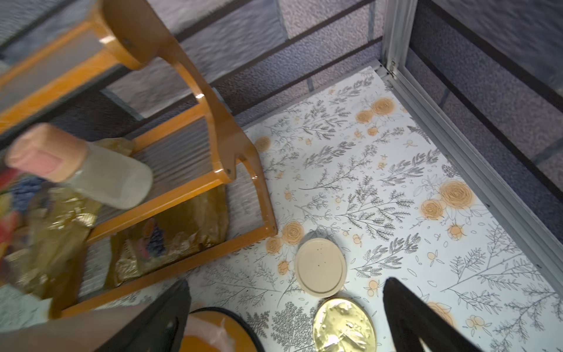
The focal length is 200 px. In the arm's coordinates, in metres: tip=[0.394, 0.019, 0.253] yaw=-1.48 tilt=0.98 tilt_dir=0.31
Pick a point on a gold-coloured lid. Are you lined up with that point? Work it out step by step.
Gold-coloured lid: pixel (343, 325)
Where the gripper would land if lowered straight down: (333, 290)
Offset right in the image ~ 0.008 m
Offset up in the image ~ -0.040 m
Image right, in the arm's axes = (cos(yaw), sin(yaw)) = (cos(-1.48), sin(-1.48)) = (0.091, -0.996)
Image up, in the arm's axes = (-sin(yaw), cos(yaw)) = (0.996, 0.091)
Move = offset right * image right + offset up * image up = 0.008 * (0.091, -0.996) + (-0.040) * (0.996, 0.091) = (-0.039, -0.012) m
Target = tip + move = (0.394, 0.019) + (-0.039, -0.012) = (0.355, 0.007) m
Distance to move = sqrt((-0.039)**2 + (-0.012)**2) = 0.041 m
Lined up (within 0.02 m)? 0.041 >= 0.02, so no
